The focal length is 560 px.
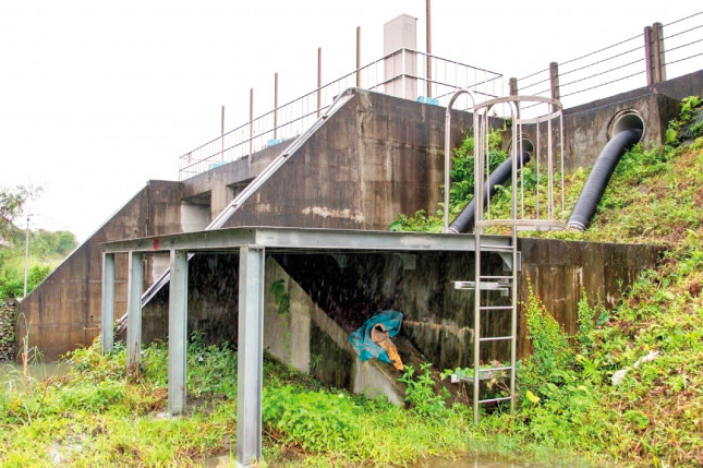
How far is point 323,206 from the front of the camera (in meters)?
11.2

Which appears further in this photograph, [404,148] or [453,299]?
[404,148]

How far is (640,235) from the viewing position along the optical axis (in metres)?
8.98

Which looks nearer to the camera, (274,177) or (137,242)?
(137,242)

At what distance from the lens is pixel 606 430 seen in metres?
6.04

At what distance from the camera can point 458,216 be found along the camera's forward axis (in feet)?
38.0

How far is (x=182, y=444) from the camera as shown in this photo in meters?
5.72

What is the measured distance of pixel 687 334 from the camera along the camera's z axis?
655cm

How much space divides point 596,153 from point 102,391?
34.5 ft

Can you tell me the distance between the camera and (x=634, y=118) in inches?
460

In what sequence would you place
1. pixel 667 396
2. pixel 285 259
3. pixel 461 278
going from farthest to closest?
1. pixel 285 259
2. pixel 461 278
3. pixel 667 396

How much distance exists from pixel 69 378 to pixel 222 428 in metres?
3.72

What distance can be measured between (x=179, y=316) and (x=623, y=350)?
5505mm

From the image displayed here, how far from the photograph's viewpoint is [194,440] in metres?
5.86

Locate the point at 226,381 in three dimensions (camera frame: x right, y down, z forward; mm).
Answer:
(-1936, 2265, 8547)

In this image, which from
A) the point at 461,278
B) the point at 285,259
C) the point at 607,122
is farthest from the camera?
the point at 607,122

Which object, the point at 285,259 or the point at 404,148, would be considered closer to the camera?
the point at 285,259

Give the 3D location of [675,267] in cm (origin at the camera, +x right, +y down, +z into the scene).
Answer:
(454, 47, 801)

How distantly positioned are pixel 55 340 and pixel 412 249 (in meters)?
11.6

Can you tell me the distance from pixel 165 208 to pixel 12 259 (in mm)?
4707

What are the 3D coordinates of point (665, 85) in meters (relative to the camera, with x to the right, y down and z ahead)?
(6.56, -3.11, 11.82)

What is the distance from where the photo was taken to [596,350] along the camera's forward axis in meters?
7.29

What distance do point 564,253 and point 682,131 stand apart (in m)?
5.45
